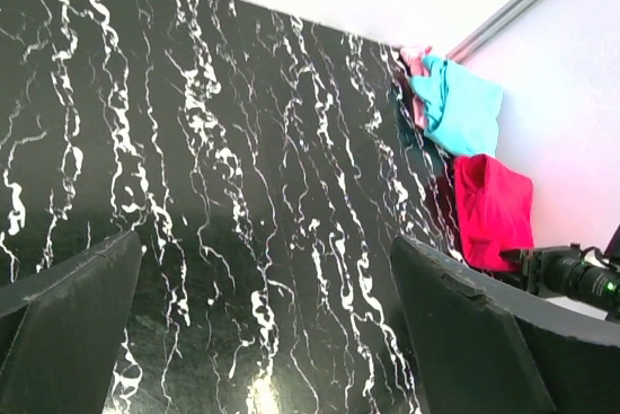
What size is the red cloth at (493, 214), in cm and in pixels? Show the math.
True size ≈ 19.6 cm
Endpoints: (492, 158), (494, 269)
Apparent size = sqrt((494 - 492)^2 + (269 - 158)^2) = 111 px
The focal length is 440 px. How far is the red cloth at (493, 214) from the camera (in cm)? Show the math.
Distance = focal length * true size / apparent size = 440 * 19.6 / 111 = 77.7 cm
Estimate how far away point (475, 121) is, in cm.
83.4
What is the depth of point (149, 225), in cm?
47.6
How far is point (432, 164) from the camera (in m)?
0.81
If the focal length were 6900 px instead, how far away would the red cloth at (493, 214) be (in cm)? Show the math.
Distance = focal length * true size / apparent size = 6900 * 19.6 / 111 = 1218.4 cm
